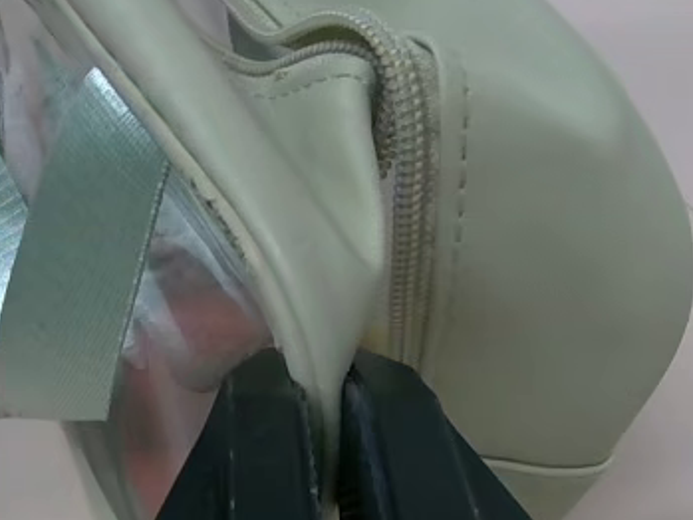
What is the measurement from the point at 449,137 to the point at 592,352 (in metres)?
0.04

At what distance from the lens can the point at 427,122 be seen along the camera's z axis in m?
0.10

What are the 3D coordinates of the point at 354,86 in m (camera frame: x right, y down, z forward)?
(0.001, -0.021, 0.097)

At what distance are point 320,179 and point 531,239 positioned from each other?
0.03m

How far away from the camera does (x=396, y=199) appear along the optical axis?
98 millimetres

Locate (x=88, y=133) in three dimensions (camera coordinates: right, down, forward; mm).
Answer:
(-35, -17, 104)

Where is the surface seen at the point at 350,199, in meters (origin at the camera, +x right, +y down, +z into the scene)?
(0.000, -0.007, 0.094)

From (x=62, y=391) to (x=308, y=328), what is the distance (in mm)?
77

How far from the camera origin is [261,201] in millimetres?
87

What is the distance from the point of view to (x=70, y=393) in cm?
13.8

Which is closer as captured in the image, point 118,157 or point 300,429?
point 300,429

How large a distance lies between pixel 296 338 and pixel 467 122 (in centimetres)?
3.6

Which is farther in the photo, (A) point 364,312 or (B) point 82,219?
(B) point 82,219

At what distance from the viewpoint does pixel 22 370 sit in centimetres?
13.7

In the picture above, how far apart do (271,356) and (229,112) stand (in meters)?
0.03

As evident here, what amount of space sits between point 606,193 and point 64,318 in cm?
8.6

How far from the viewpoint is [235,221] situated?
0.09 meters

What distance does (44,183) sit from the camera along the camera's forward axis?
0.374ft

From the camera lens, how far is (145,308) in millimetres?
121

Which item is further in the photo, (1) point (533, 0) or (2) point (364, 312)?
(1) point (533, 0)

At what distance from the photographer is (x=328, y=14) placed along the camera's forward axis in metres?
0.10
